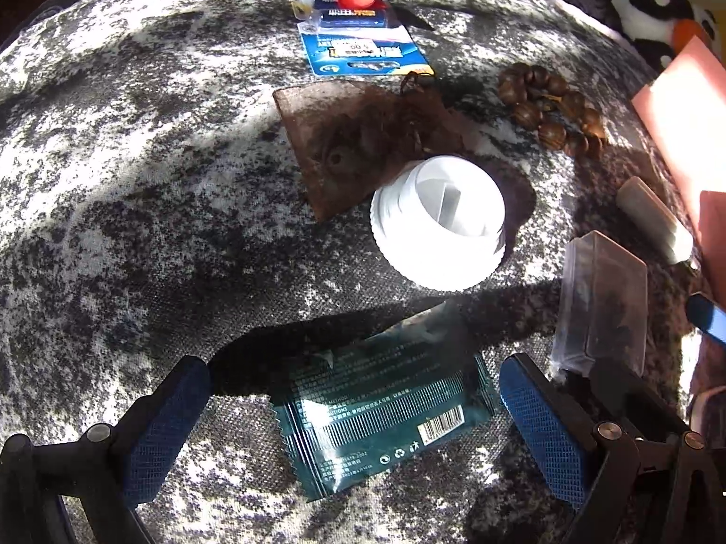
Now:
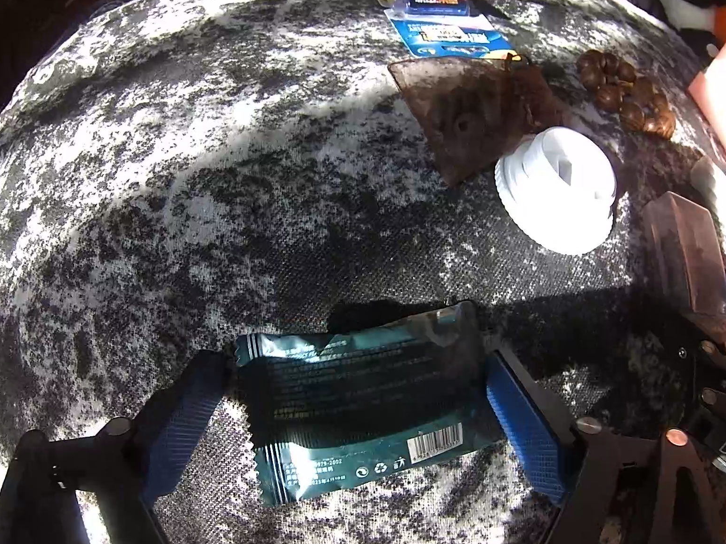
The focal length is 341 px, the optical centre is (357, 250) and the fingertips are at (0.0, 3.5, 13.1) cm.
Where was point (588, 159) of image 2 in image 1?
[478, 189]
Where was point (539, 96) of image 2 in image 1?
[432, 121]
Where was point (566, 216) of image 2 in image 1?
[437, 254]
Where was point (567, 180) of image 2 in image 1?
[451, 213]
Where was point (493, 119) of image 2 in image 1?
[372, 150]
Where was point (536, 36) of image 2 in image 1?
[459, 48]
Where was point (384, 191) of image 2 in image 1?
[252, 227]
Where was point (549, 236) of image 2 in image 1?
[423, 272]
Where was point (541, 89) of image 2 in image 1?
[435, 114]
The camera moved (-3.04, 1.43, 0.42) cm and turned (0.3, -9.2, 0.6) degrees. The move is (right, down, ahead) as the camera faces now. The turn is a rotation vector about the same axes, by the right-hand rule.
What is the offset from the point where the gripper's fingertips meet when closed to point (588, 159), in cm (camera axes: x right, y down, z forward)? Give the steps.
Same point in image 1: (478, 189)
Lens distortion: too large to triangulate
Depth by eye ≈ 11.7 cm
Right of the camera ≈ 9.8 cm
Down from the camera ≈ -3.9 cm
From the fingertips = (right, down, depth) − fingertips = (9.8, -3.9, 11.7) − (0.0, 3.5, 13.1) = (9.8, -7.4, -1.4) cm
Between the fingers? no
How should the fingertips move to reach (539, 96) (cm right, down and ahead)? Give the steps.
Same point in image 1: (432, 121)
Lens distortion: too large to triangulate
Depth by eye ≈ 13.7 cm
Right of the camera ≈ 8.9 cm
Down from the camera ≈ -7.6 cm
From the fingertips = (right, down, depth) − fingertips = (8.9, -7.6, 13.7) − (0.0, 3.5, 13.1) = (8.9, -11.1, 0.6) cm
Between the fingers? no
